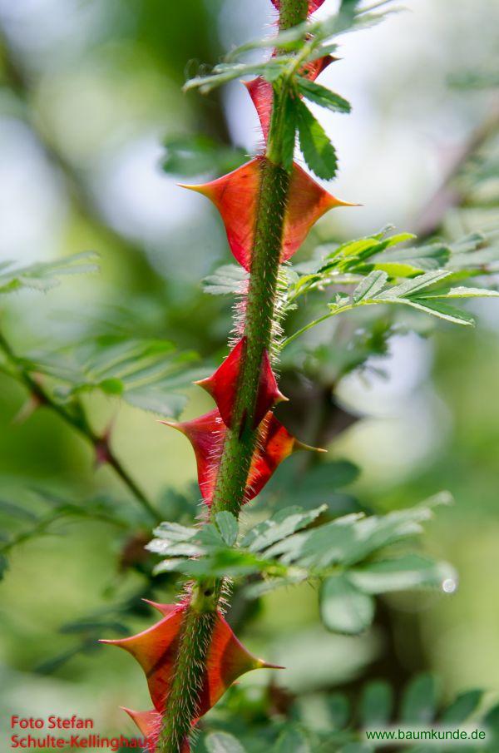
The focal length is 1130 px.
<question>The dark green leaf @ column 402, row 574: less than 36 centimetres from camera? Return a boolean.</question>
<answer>True</answer>
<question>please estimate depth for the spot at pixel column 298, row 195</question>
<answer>Roughly 21.6 centimetres.</answer>
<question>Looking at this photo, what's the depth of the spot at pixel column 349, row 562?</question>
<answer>Roughly 18.6 centimetres.</answer>
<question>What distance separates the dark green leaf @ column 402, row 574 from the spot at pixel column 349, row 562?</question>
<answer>Roughly 0.9 centimetres.</answer>
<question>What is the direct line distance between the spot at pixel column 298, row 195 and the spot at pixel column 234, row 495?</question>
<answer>Roughly 5.8 centimetres.</answer>
